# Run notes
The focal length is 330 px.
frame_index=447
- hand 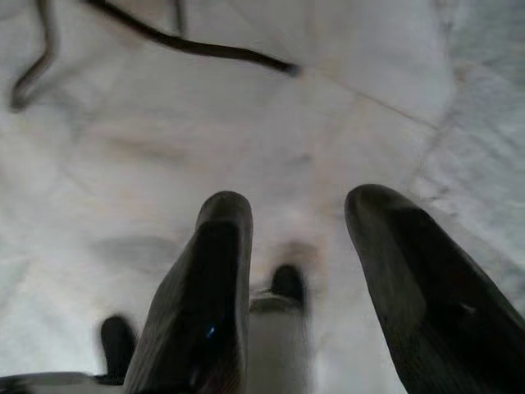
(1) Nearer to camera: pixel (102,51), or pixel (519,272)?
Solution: pixel (519,272)
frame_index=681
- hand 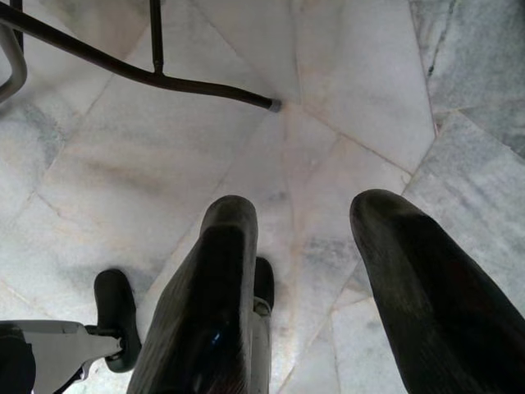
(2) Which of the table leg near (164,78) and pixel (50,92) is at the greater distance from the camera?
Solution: pixel (50,92)
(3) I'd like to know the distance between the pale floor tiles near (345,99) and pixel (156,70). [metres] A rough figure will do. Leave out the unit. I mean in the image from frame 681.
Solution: 0.36
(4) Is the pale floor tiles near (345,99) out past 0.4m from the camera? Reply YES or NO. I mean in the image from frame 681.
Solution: YES
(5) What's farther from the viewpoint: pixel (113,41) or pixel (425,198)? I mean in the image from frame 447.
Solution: pixel (113,41)
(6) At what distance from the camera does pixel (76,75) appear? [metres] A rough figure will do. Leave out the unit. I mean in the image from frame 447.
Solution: 0.78
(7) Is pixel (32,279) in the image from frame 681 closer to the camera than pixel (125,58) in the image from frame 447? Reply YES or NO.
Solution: YES
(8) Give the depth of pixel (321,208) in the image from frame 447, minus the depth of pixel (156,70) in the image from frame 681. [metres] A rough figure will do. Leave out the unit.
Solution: 0.09
